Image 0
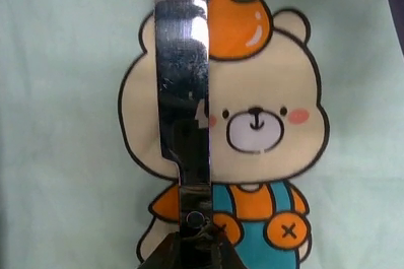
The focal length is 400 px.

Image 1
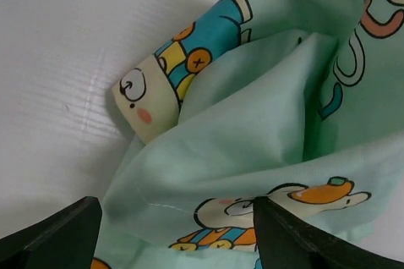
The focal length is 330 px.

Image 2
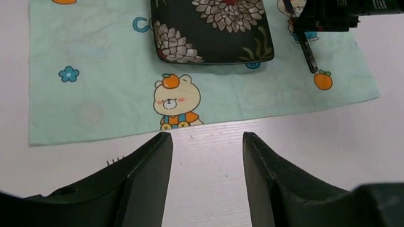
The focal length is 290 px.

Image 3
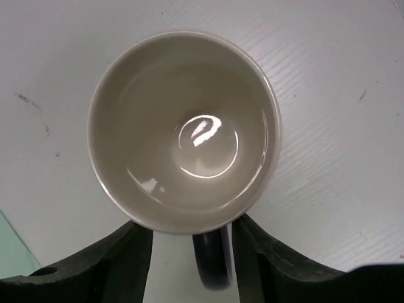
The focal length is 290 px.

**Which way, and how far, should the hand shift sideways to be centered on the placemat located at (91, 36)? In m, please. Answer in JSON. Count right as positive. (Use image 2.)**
{"right_m": -0.183}

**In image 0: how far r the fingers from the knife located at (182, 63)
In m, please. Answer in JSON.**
{"estimate_m": 0.063}

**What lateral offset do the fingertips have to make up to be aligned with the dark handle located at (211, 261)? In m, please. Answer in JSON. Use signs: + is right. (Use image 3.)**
{"right_m": 0.010}

